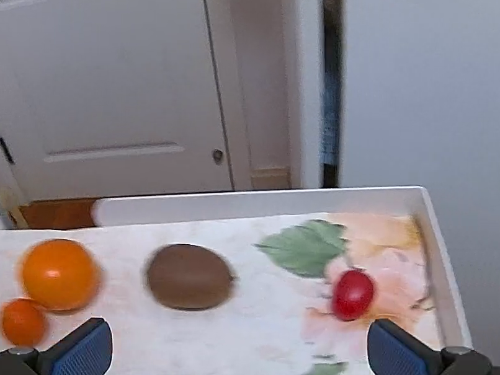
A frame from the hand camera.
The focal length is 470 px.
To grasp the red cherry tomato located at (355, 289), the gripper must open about 2.7 centimetres.
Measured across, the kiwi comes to 6.2 centimetres.
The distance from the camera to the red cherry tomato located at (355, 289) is 30.3 centimetres.
